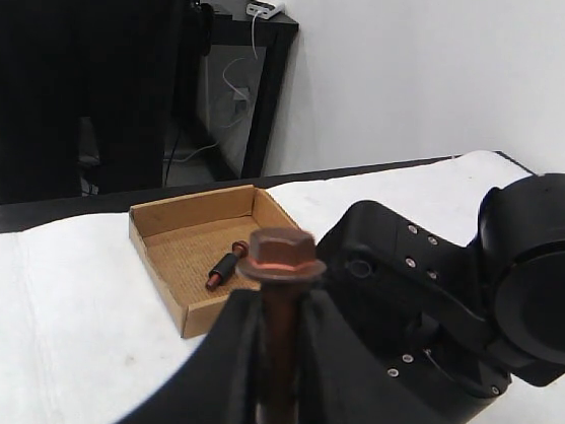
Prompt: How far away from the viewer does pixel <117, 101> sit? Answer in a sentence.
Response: From the lens, pixel <117, 101> is about 934 mm away.

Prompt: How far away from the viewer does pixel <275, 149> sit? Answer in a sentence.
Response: From the lens, pixel <275, 149> is about 1704 mm away.

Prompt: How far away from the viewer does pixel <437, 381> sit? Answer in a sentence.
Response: From the lens, pixel <437, 381> is about 235 mm away.

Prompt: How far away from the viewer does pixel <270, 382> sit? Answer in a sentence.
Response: From the lens, pixel <270, 382> is about 112 mm away.

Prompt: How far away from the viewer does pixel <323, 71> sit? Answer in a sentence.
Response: From the lens, pixel <323, 71> is about 1378 mm away.

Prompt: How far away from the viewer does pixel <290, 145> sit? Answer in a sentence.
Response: From the lens, pixel <290, 145> is about 1608 mm away.

